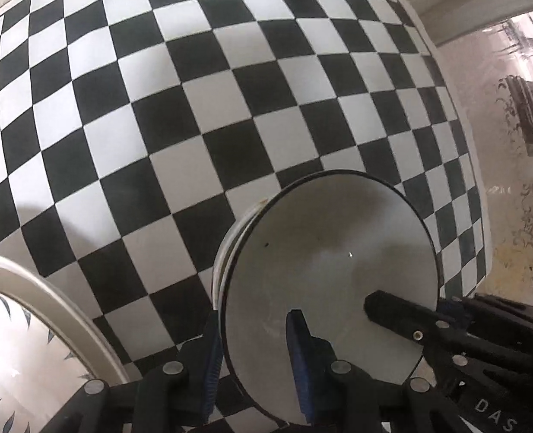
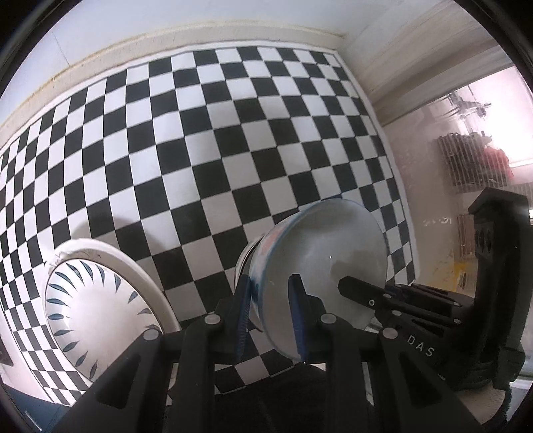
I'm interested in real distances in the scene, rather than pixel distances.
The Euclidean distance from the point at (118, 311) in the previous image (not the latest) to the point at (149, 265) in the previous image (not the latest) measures 4.4 cm.
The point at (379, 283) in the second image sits 15.4 cm from the camera.
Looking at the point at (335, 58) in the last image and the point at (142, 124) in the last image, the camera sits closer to the point at (142, 124) in the last image.
